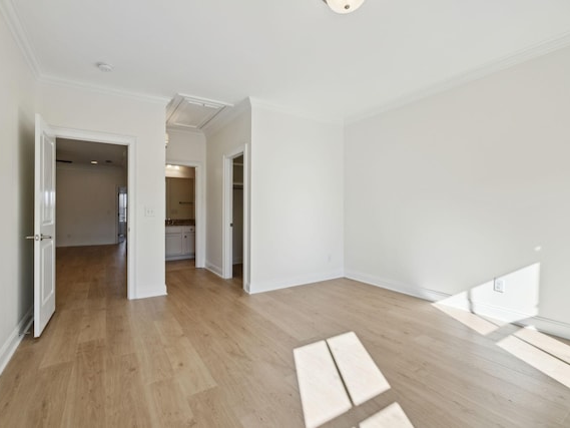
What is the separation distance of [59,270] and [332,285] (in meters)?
5.17

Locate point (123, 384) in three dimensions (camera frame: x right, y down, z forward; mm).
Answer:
(-1089, 1147, 1837)

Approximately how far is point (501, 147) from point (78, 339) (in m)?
4.57

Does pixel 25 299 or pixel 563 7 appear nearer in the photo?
pixel 563 7

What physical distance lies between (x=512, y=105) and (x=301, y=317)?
3114 millimetres

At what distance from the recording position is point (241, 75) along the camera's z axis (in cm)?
315

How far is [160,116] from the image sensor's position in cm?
375

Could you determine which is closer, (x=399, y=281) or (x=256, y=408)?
(x=256, y=408)

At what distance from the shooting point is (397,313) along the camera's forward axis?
127 inches

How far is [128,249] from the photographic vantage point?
3.57 meters

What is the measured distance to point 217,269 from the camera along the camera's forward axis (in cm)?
501

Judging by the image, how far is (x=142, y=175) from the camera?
11.9ft

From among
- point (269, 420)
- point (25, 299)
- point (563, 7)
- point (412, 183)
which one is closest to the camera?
point (269, 420)

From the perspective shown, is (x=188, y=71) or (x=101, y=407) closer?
(x=101, y=407)

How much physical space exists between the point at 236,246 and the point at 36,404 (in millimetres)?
4592

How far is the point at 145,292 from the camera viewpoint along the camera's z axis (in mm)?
3674

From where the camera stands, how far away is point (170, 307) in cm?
332

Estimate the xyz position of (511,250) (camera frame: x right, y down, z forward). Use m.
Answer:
(2.32, 0.37, 2.95)

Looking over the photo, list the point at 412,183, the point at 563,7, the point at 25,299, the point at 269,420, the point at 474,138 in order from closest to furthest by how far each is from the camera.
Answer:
the point at 269,420
the point at 563,7
the point at 25,299
the point at 474,138
the point at 412,183

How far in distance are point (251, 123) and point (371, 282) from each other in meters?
3.00

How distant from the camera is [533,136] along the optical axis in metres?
2.81

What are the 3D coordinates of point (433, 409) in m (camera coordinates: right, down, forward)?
(0.88, 1.16, 1.69)

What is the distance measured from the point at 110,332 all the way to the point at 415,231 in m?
3.74
